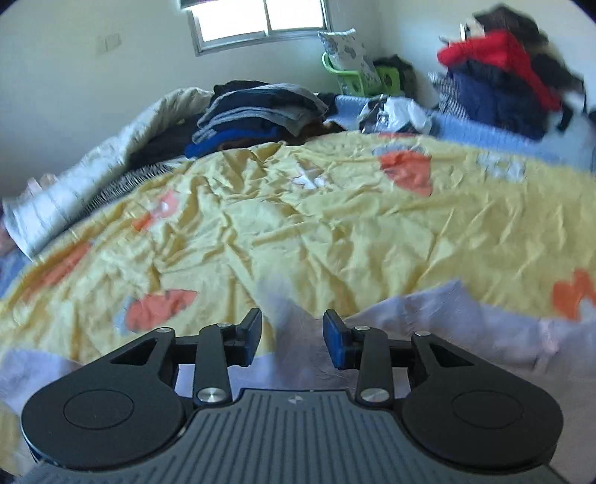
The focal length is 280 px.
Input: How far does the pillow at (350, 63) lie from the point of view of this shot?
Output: Somewhere near 157.1 centimeters.
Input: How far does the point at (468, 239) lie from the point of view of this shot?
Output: Somewhere near 24.6 centimeters.
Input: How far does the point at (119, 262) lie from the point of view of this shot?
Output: Somewhere near 31.2 centimeters.
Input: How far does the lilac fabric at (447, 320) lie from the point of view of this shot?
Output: Somewhere near 18.0 centimeters.
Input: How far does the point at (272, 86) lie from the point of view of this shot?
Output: Somewhere near 54.7 centimeters.
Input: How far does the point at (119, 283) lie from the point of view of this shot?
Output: Somewhere near 28.1 centimeters.
